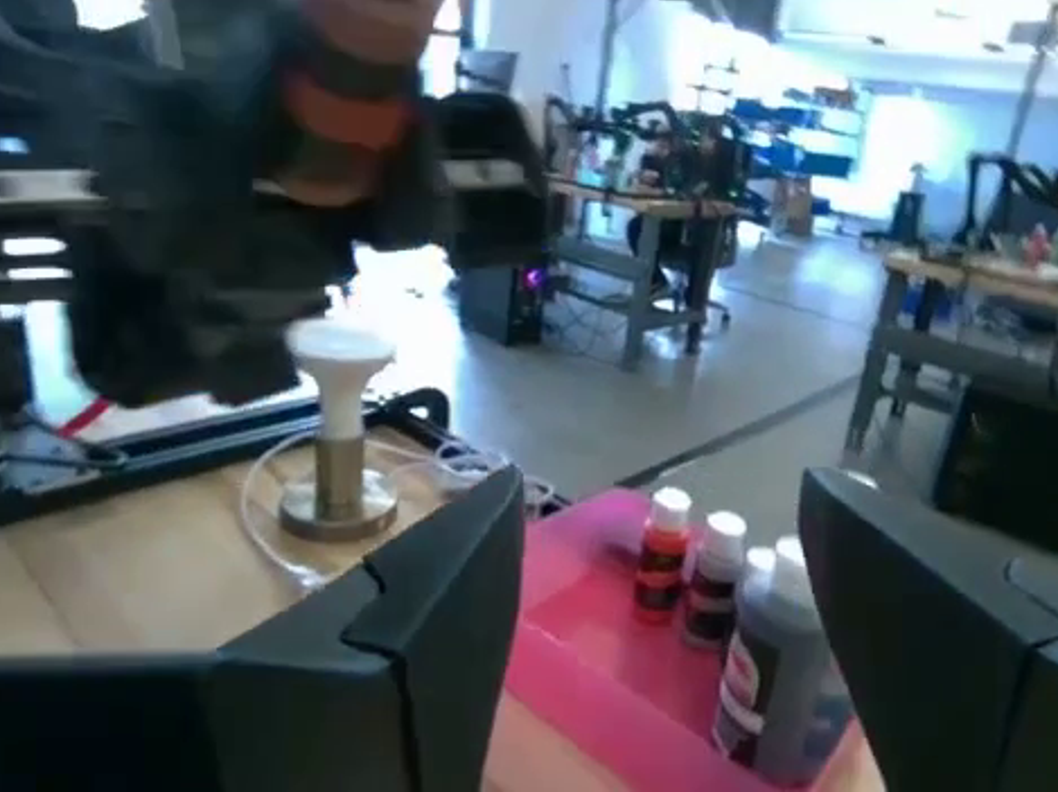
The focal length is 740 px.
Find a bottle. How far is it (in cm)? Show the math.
Position in the image: (720, 547)
Opposite edges: (704, 645), (726, 512)
Apparent size = sqrt((726 - 704)**2 + (645 - 512)**2) = 135 px
True size ~ 10.0 cm
Distance from the camera = focal length * true size / apparent size = 740 * 10.0 / 135 = 54.8 cm
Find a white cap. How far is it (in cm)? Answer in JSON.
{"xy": [671, 499], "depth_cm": 54.1}
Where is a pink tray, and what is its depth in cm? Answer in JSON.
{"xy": [596, 693], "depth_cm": 41.3}
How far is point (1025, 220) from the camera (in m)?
3.035
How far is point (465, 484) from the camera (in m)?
0.682
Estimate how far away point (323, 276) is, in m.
0.241
